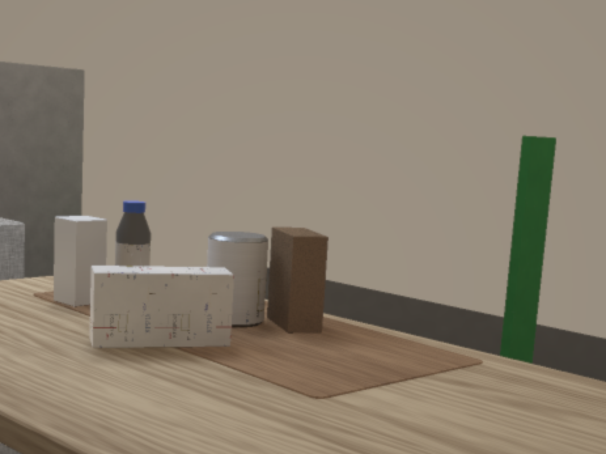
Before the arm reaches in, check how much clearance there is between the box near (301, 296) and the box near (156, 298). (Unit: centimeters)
8.5
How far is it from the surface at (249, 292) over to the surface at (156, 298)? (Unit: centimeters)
15.5
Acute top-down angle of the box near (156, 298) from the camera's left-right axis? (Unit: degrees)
17
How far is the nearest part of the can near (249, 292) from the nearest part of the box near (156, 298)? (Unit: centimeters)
4.9
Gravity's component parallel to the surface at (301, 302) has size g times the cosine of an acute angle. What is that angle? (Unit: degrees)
0
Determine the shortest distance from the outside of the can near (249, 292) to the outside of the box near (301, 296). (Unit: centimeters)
1.2
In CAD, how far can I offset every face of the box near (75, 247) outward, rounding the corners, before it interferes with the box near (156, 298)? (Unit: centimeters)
16.9
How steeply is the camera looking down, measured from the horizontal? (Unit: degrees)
6
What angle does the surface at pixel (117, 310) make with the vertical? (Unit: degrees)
0
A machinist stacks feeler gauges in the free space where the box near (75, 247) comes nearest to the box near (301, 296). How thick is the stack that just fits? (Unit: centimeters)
21.8
